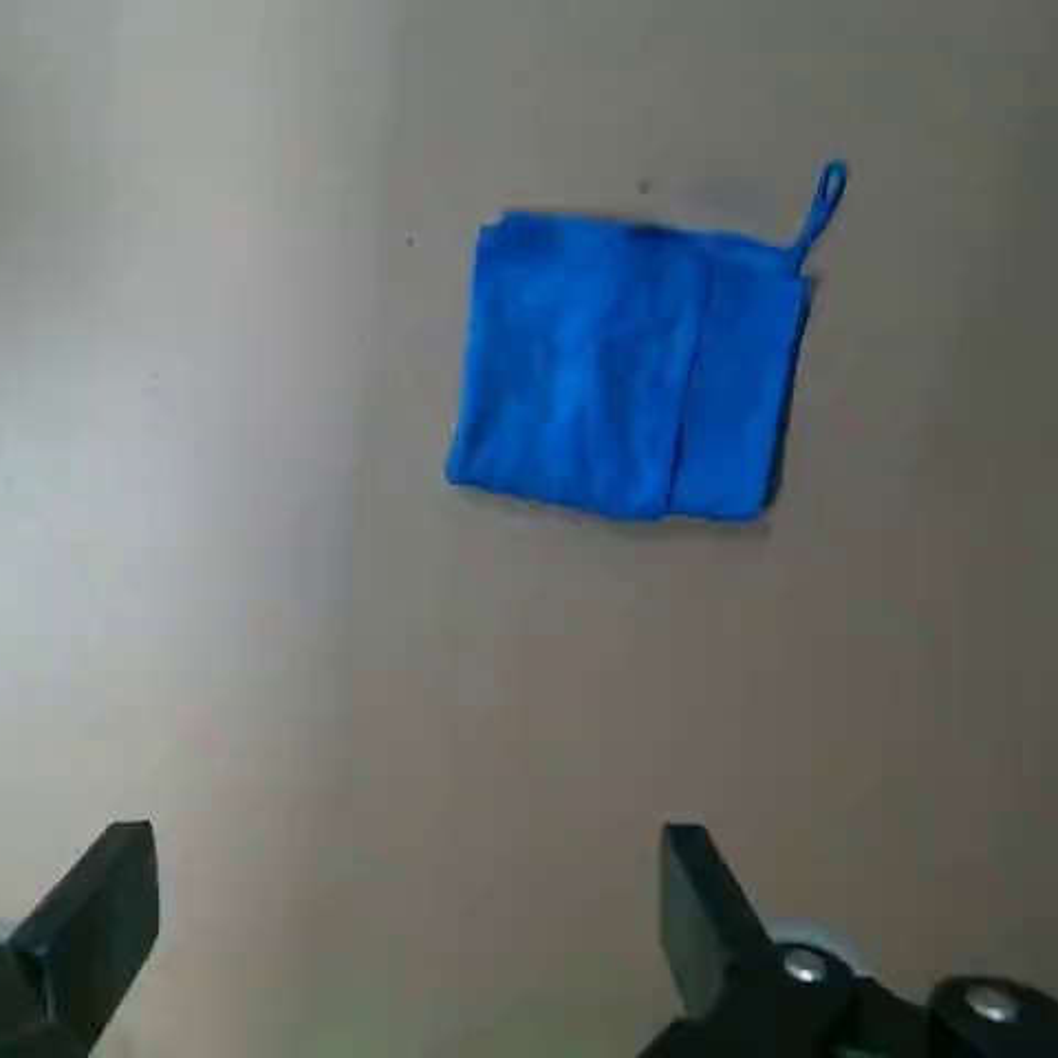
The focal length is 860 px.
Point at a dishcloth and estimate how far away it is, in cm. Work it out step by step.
Position in the image: (633, 369)
Endpoints: (469, 309), (798, 349)
Apparent size = √((798 - 469)² + (349 - 309)²) = 331 px
Actual size ≈ 17.4 cm
Distance from the camera = focal length · actual size / apparent size = 860 · 17.4 / 331 = 45.2 cm
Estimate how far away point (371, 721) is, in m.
0.515
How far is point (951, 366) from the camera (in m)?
0.453
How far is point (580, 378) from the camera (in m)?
0.451
